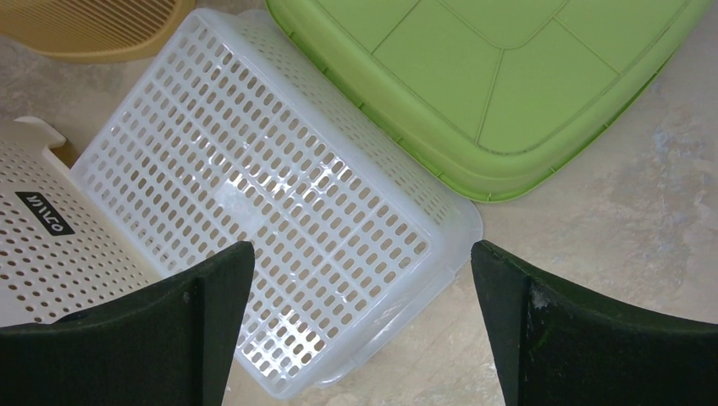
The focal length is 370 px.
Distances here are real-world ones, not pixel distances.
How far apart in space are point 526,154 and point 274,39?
22.3cm

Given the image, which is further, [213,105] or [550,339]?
[213,105]

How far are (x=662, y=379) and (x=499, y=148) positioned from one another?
23.1 cm

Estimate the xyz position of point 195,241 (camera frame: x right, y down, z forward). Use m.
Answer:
(-0.140, 0.027, 0.298)

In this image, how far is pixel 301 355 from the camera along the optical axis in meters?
0.28

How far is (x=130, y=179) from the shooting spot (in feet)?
0.99

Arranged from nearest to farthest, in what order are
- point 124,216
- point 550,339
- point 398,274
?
1. point 550,339
2. point 398,274
3. point 124,216

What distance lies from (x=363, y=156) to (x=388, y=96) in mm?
55

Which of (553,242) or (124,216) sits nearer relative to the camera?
(124,216)

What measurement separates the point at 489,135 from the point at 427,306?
18.6 cm

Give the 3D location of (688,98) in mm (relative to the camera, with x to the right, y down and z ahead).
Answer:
(286, -97, 319)

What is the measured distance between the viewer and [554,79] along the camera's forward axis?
0.26 m

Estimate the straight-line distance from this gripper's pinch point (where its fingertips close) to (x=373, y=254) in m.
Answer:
0.12

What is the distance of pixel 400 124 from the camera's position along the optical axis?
304mm

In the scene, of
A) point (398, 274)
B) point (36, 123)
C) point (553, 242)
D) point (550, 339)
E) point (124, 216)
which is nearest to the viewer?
point (550, 339)

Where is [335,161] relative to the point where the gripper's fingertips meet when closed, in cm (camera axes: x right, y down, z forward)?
(-2.1, -5.0, 12.4)

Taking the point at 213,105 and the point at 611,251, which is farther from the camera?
the point at 611,251

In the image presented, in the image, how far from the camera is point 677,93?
12.61 inches

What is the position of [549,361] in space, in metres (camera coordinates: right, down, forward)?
(0.044, 0.037, 0.087)

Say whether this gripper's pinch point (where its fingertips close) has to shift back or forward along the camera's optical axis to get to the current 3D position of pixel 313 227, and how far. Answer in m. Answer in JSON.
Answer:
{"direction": "forward", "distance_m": 0.131}

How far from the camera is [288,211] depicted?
0.28 m

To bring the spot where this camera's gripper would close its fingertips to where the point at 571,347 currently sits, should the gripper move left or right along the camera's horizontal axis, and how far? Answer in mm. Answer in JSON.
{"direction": "right", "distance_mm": 46}

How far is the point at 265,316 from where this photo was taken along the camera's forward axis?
28.9 cm

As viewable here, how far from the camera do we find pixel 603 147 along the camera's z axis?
0.33 meters

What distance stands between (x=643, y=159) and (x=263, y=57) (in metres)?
0.34

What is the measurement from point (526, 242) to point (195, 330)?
1.060ft

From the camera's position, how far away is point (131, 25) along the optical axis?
360 millimetres
